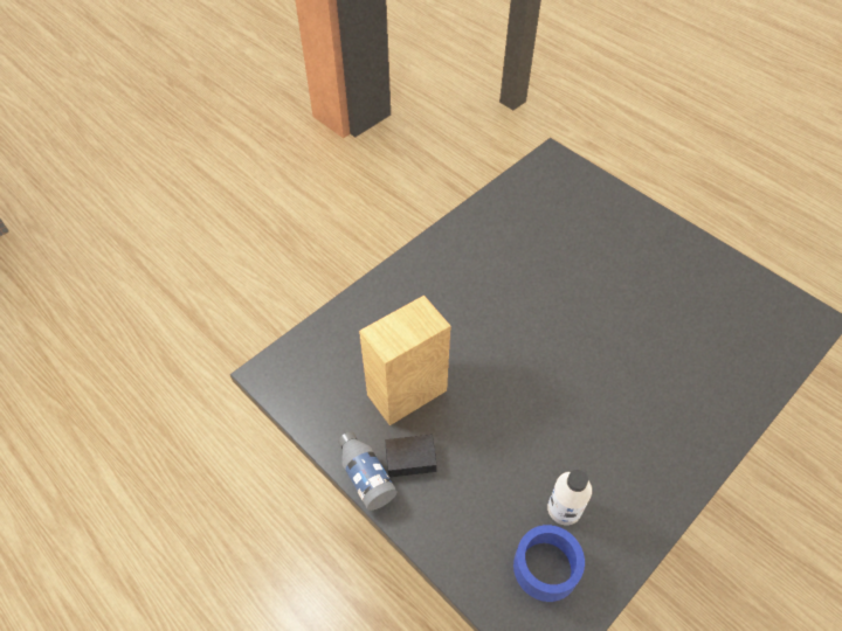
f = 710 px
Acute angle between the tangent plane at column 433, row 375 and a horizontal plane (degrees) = 90
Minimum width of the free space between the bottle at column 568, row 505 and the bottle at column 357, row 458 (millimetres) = 242
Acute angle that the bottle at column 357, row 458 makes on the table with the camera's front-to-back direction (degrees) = 31
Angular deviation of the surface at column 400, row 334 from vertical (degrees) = 90
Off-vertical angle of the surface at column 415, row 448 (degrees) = 90
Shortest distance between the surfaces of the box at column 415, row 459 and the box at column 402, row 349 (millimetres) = 39
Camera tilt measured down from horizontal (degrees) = 54
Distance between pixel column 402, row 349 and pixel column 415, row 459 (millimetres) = 201
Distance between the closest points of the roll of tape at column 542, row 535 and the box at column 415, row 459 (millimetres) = 177
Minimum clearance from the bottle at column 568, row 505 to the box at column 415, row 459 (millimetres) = 187
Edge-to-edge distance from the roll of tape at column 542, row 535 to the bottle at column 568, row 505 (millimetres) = 24
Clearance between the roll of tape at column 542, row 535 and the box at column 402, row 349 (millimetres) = 288
